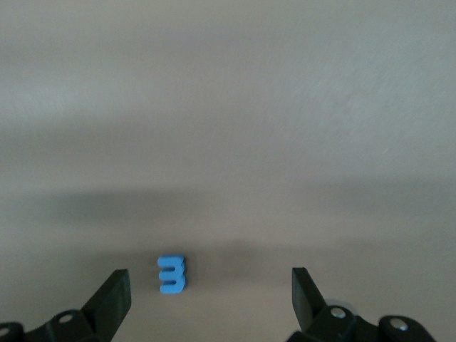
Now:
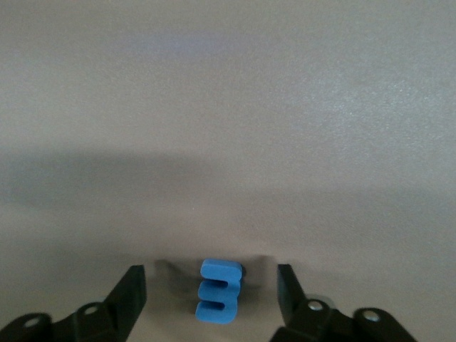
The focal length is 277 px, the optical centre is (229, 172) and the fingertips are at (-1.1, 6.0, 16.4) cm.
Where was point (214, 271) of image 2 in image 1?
[166, 262]
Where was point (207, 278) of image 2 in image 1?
[162, 266]
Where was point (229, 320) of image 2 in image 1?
[180, 290]
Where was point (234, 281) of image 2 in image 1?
[179, 266]
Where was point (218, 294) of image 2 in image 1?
[171, 275]
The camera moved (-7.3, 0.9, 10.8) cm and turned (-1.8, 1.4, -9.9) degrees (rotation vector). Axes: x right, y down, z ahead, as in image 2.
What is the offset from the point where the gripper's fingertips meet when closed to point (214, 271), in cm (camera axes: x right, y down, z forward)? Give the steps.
Match in image 1: (166, 262)
Lens distortion: small
Corrected for the turn = (166, 262) rotated by (1.8, -1.4, 9.9) degrees = (146, 240)
Shift in x = 146 - 214 = -68 px
Pixels from centre = 146 - 229 = -83 px
Depth = (focal length · move right - pixels from centre · move ahead) / shift = (277 · (-7.3) - (-83) · 10.8) / (-68) = (-2022.1 - (-896.4)) / (-68) = -1125.7 / (-68) = 16.6 cm
Right of the camera = (x - centre x) · depth / focal length = (214 - 229) · 16.6 / 277 = -0.9 cm
Down from the camera = (y - centre y) · depth / focal length = (271 - 172) · 16.6 / 277 = 5.9 cm
From the fingertips = (right, down, depth) - fingertips = (-0.9, 5.9, 16.6) - (-1.1, 6.0, 16.4) = (0.2, -0.1, 0.2) cm
Between the fingers? yes
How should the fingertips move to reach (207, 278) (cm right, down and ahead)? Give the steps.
Match in image 1: (162, 266)
Lens distortion: small
Corrected for the turn = (162, 266) rotated by (1.8, -1.4, 9.9) degrees = (141, 244)
Shift in x = 141 - 207 = -66 px
Pixels from centre = 141 - 229 = -88 px
Depth = (focal length · move right - pixels from centre · move ahead) / shift = (277 · (-7.3) - (-88) · 10.8) / (-66) = (-2022.1 - (-950.4)) / (-66) = -1071.7 / (-66) = 16.2 cm
Right of the camera = (x - centre x) · depth / focal length = (207 - 229) · 16.2 / 277 = -1.3 cm
Down from the camera = (y - centre y) · depth / focal length = (278 - 172) · 16.2 / 277 = 6.2 cm
From the fingertips = (right, down, depth) - fingertips = (-1.3, 6.2, 16.2) - (-1.1, 6.0, 16.4) = (-0.2, 0.2, -0.2) cm
Between the fingers? yes
